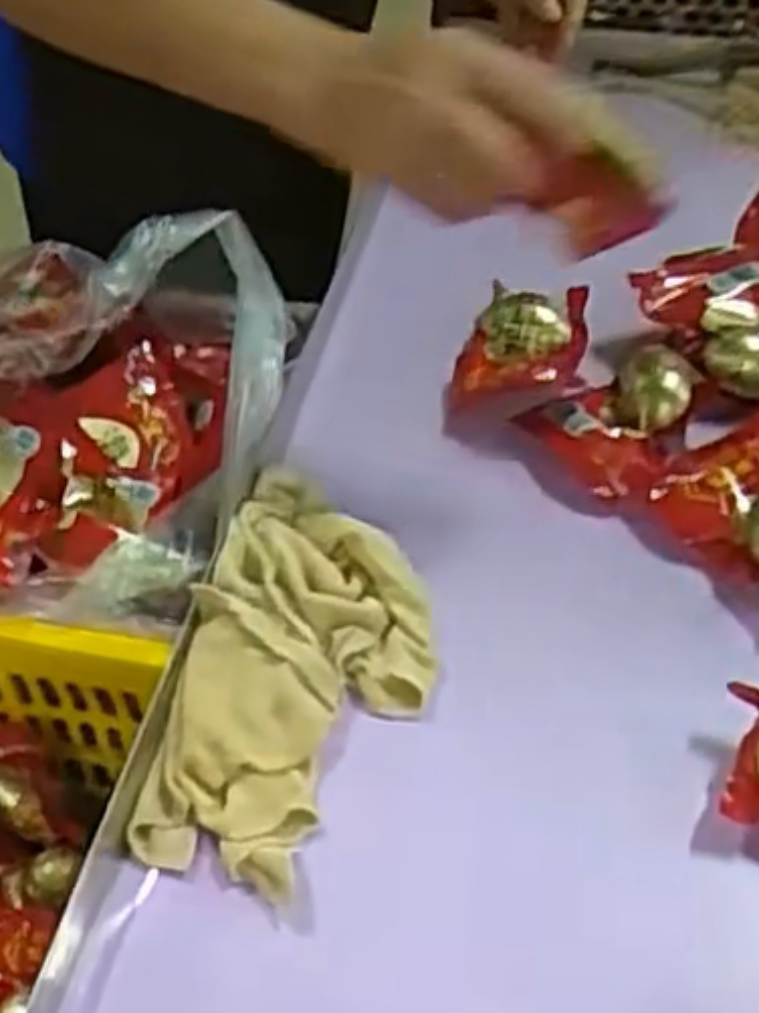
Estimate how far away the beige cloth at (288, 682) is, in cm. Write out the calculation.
Edges: (352, 515), (161, 870)
Real span ≈ 20.3 cm
Span in the image = sqrt((352 - 161)^2 + (870 - 515)^2) = 403 px
Focal length ≈ 1240 px
Distance = focal length * real span / span in the image = 1240 * 20.3 / 403 = 62.5 cm
